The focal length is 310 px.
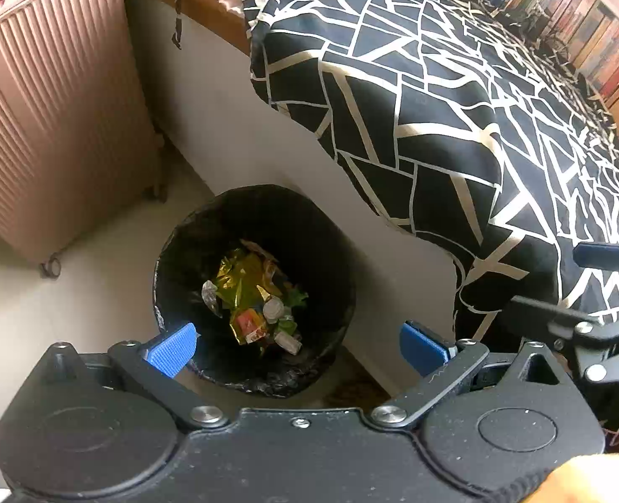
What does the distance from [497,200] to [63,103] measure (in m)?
0.64

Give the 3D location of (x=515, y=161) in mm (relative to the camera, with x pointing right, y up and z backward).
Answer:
(175, 75, -217)

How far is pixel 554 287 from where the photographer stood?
0.632 feet

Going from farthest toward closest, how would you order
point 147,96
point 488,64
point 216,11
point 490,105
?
point 147,96 → point 488,64 → point 216,11 → point 490,105

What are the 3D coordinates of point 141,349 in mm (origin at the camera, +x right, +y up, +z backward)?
(-54, -32, -89)

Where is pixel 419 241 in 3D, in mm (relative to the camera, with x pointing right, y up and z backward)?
(111, 10, -307)

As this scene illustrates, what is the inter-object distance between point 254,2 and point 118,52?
0.36 meters

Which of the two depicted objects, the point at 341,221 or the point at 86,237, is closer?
the point at 341,221

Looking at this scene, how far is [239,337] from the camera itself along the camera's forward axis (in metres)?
0.46

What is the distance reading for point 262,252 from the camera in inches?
19.89

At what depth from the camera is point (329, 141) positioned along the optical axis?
0.28m

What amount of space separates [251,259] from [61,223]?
0.52m

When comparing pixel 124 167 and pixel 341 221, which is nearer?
pixel 341 221

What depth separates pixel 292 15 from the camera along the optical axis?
0.22 meters

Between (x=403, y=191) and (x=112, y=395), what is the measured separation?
0.24 m

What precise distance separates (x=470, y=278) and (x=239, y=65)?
1.074 ft

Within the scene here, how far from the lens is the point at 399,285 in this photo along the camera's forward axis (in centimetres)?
38.1

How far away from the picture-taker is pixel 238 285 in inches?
19.66

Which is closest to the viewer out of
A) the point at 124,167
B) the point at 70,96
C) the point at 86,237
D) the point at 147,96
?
the point at 70,96

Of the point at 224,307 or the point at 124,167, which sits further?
the point at 124,167

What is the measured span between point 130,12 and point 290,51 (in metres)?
0.41

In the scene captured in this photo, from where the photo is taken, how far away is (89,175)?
22.38 inches

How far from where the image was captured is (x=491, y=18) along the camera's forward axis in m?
0.43
